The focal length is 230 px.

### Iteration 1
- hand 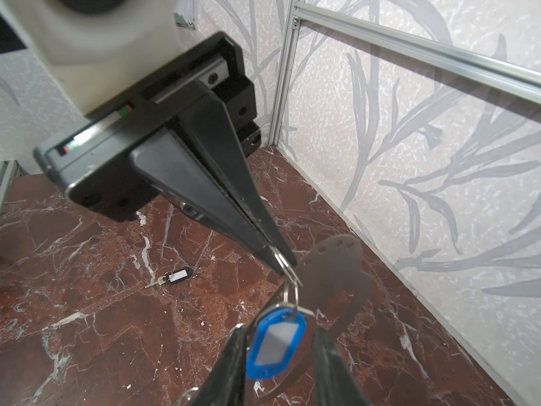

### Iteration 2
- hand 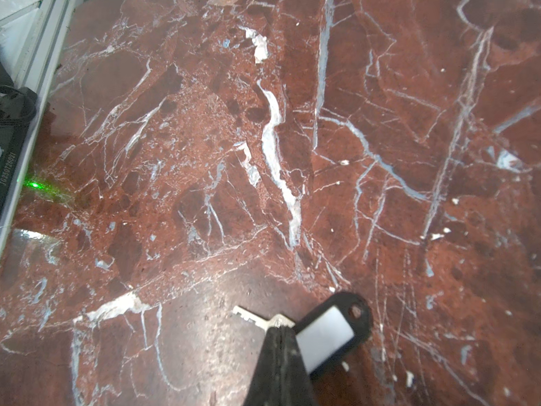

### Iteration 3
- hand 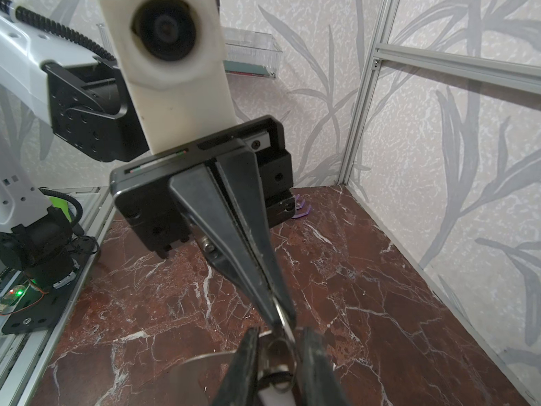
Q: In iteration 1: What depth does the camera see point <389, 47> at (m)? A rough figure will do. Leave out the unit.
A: 0.45
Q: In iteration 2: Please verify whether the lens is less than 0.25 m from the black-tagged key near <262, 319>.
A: yes
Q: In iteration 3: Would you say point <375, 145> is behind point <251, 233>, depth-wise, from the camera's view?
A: yes
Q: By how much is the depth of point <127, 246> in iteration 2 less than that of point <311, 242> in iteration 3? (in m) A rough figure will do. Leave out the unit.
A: 0.43
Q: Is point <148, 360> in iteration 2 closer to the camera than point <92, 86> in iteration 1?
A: no
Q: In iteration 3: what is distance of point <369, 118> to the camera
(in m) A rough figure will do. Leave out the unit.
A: 0.72
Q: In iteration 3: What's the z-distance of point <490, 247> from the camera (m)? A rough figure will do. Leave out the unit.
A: 0.42
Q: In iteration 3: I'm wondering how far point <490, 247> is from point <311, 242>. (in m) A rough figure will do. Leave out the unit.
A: 0.35
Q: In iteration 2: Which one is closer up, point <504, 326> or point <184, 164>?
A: point <504, 326>
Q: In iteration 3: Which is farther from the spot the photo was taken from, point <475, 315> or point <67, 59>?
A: point <475, 315>
